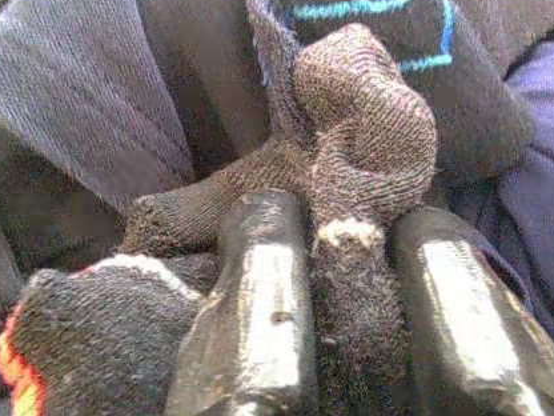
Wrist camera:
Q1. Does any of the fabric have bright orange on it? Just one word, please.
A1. Yes

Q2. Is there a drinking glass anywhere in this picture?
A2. No, there is no drinking glass in view.

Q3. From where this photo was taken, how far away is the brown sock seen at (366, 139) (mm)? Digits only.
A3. 90

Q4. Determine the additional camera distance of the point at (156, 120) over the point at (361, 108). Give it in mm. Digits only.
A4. 22

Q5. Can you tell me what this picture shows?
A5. Two shiny dark gripper fingers are reaching into a pile of mostly dark fabric items that look like socks, around a bunched-up brownish knit piece.

